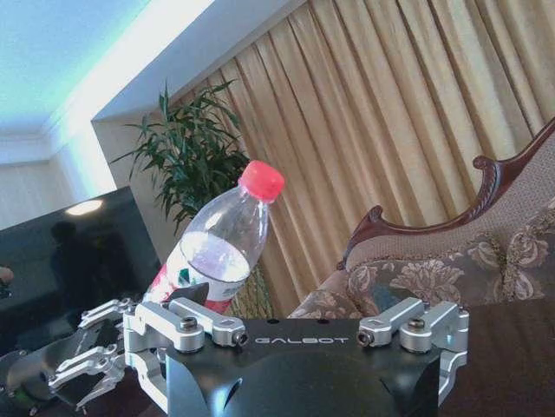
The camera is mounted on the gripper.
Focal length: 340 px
Taking 6 meters as the threshold, is the surface at x=146, y=106 beyond it from the camera? Write 1 for yes and 0 for no.

0

Taking 4 meters as the threshold, is the surface at x=253, y=24 beyond it from the camera? Write 1 for yes and 0 for no.

0

Taking 1 meter as the threshold, is the surface at x=280, y=297 beyond it from the camera? Write 1 for yes and 0 for no.

1

Taking 1.2 meters as the threshold, is the surface at x=306, y=102 beyond it from the camera? Write 1 for yes and 0 for no.

1

Taking 1.2 meters as the threshold, is the surface at x=48, y=54 beyond it from the camera? Write 1 for yes and 0 for no.

1

Taking 2 meters as the threshold, is the surface at x=261, y=81 beyond it from the camera? Write 1 for yes and 0 for no.

1

How far is the surface at x=122, y=144 from where the picture was taken? Answer in a sentence.

I'd say 2.84 meters.

How long would a straight line from the surface at x=306, y=102 to the surface at x=122, y=144 be? Tell me briefly.

Around 1.57 meters, point to point.

